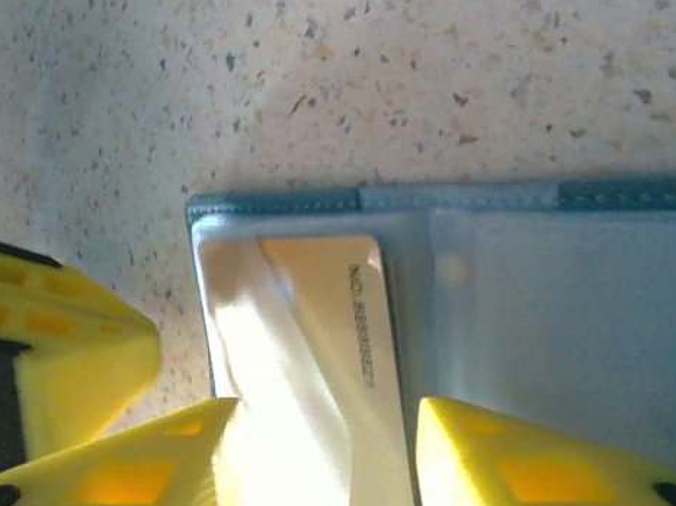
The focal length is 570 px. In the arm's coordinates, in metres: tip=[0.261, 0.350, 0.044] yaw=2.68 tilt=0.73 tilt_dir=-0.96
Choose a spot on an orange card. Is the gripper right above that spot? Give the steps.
Orange card: at (324, 311)
Going straight down, the gripper lands at: (414, 370)
Gap right in the image ≈ -0.019 m
Gap up in the image ≈ 0.009 m
Image right, in the arm's axes = (cos(yaw), sin(yaw)) = (cos(2.68), sin(2.68)) = (-0.895, 0.445)
Image up, in the arm's axes = (-sin(yaw), cos(yaw)) = (-0.445, -0.895)
Move = gap right × image right + gap up × image up = -0.019 × (-0.895, 0.445) + 0.009 × (-0.445, -0.895) = (0.013, -0.017) m
Target = tip + move = (0.261, 0.350) + (0.013, -0.017) = (0.274, 0.333) m
Length of the move = √(0.013² + (-0.017)²) = 0.021 m
Lined up (within 0.02 m)? 0.021 ≥ 0.02, so no
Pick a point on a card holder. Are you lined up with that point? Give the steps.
Card holder: at (609, 297)
Going straight down, the gripper lands at: (414, 370)
Gap right in the image ≈ 0.033 m
Gap up in the image ≈ 0.019 m
Image right, in the arm's axes = (cos(yaw), sin(yaw)) = (cos(2.68), sin(2.68)) = (-0.895, 0.445)
Image up, in the arm's axes = (-sin(yaw), cos(yaw)) = (-0.445, -0.895)
Move = gap right × image right + gap up × image up = 0.033 × (-0.895, 0.445) + 0.019 × (-0.445, -0.895) = (-0.038, -0.002) m
Target = tip + move = (0.261, 0.350) + (-0.038, -0.002) = (0.223, 0.348) m
Length of the move = √((-0.038)² + (-0.002)²) = 0.038 m
Lined up (within 0.02 m)? 0.038 ≥ 0.02, so no
